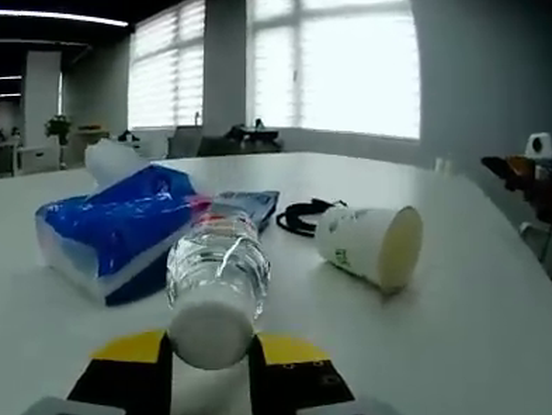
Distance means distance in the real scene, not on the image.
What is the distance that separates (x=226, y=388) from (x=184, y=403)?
2.3cm

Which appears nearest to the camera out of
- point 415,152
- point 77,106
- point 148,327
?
point 148,327

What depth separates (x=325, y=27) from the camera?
104.77 inches

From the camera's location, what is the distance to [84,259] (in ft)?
0.59

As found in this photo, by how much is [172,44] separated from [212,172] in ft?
12.97

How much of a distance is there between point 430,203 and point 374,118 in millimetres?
2154

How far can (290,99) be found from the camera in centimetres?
305.7

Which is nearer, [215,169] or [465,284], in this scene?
[465,284]

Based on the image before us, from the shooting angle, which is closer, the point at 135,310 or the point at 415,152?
the point at 135,310

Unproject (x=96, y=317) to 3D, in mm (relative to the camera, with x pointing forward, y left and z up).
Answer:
(166, 119, -77)

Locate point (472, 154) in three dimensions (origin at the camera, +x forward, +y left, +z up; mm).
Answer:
(1947, -1583, 387)

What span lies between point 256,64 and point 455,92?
7.382 feet

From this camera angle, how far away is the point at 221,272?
11.1 centimetres

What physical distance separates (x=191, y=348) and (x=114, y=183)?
0.608 feet

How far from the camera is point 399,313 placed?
211 mm

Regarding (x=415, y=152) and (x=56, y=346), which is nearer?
(x=56, y=346)

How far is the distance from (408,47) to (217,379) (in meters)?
2.85

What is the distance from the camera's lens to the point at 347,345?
174 mm

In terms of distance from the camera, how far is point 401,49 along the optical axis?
2.25 meters

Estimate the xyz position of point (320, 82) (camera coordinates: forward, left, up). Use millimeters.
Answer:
(2816, -495, 1249)

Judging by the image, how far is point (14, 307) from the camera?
0.475ft

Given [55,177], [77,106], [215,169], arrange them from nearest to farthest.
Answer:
[55,177], [215,169], [77,106]

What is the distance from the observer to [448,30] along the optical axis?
1.85 meters
